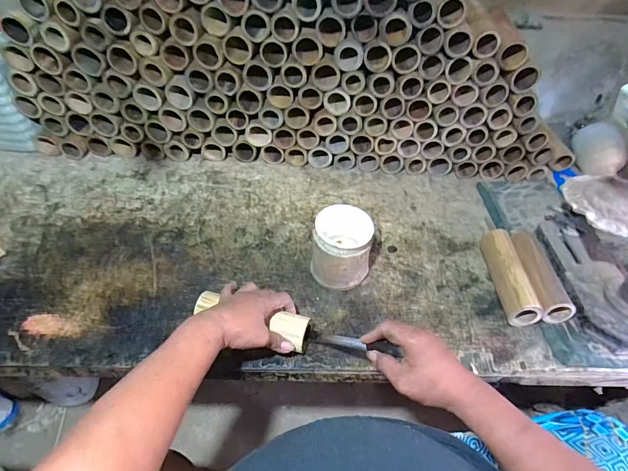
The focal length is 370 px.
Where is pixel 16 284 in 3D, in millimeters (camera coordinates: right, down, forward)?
(-514, 87, 689)

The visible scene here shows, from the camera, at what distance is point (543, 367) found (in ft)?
1.806

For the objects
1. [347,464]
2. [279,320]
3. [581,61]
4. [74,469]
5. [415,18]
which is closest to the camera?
[74,469]

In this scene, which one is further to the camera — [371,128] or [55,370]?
[371,128]

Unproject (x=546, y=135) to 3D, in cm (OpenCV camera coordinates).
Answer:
(53.1, -22.7, 81.9)

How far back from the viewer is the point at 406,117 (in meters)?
0.806

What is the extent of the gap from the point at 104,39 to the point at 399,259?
693mm

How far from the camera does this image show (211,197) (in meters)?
0.836

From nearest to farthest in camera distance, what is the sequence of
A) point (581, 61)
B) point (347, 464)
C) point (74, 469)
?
point (74, 469) → point (347, 464) → point (581, 61)

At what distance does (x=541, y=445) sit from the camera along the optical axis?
35.3cm

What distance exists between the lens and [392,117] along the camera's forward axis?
0.811m

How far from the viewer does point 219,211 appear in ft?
2.649

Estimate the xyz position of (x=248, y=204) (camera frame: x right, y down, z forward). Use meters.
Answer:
(-0.138, -0.065, 0.818)

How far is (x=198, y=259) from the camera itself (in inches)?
28.22

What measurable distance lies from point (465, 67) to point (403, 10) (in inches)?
6.50

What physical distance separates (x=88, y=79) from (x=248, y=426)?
909mm

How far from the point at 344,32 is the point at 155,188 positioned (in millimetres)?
510

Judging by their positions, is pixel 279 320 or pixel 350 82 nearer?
pixel 279 320

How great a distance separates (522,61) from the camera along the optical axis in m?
0.701

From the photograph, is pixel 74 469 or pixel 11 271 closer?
pixel 74 469

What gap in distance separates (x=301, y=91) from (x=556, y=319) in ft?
2.110

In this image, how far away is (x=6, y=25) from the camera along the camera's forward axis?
2.476ft

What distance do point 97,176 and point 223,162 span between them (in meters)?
0.276
